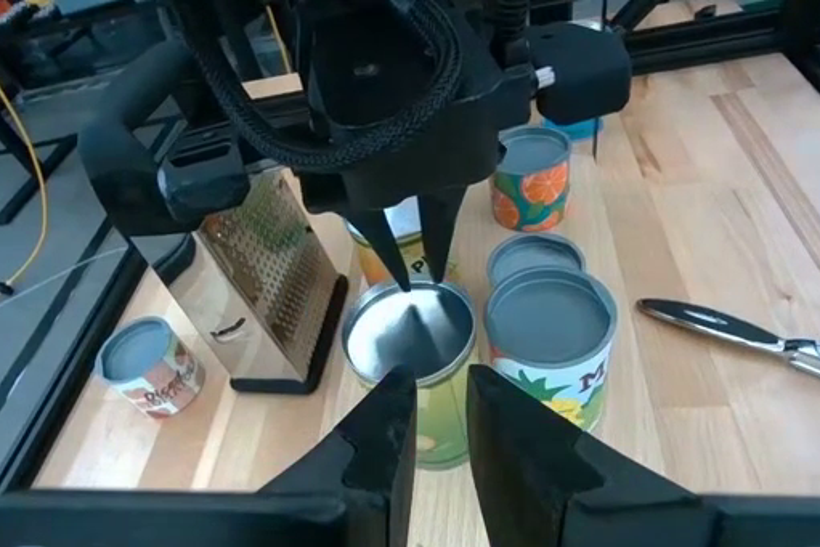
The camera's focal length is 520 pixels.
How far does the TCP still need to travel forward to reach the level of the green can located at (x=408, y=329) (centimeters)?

14.5

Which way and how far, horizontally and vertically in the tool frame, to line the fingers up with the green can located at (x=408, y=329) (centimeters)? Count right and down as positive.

(-0.1, 5.1)

